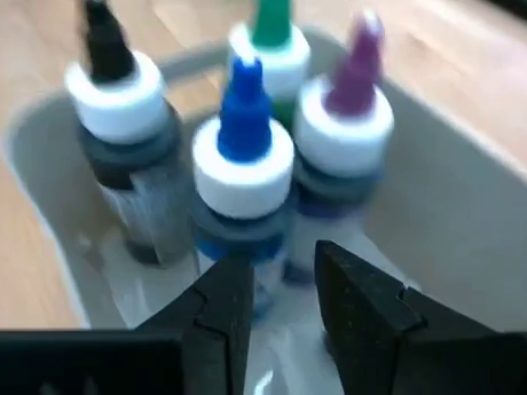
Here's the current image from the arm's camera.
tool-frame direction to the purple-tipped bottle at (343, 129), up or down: up
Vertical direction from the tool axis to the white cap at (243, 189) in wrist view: up
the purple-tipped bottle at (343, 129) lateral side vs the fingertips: right
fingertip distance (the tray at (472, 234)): 7.8 centimetres
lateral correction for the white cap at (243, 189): left 1.2 centimetres
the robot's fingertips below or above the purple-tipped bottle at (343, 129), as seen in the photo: below
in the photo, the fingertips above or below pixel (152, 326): above
